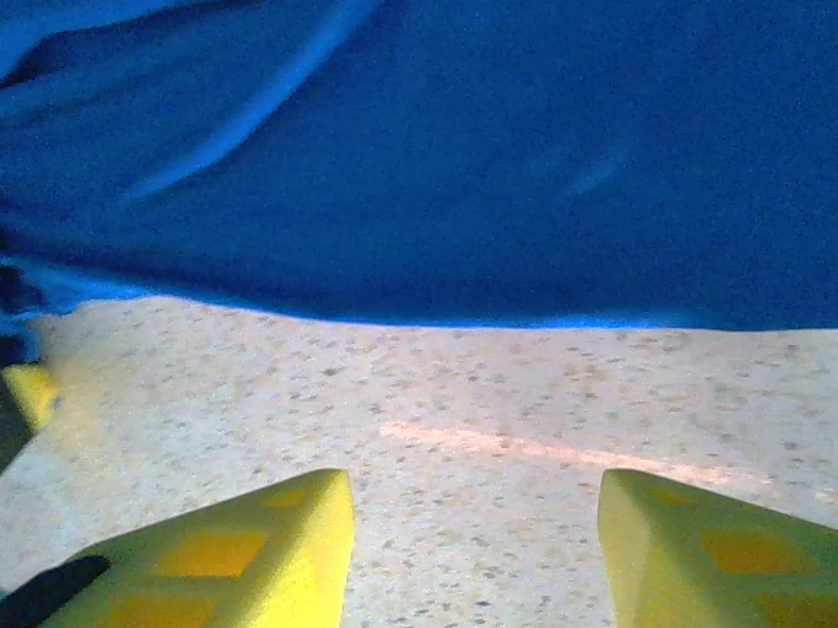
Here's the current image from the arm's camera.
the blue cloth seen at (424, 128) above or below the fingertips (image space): above
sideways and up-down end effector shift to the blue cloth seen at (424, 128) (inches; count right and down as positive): [-0.6, -1.4]
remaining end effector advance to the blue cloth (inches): 4.9
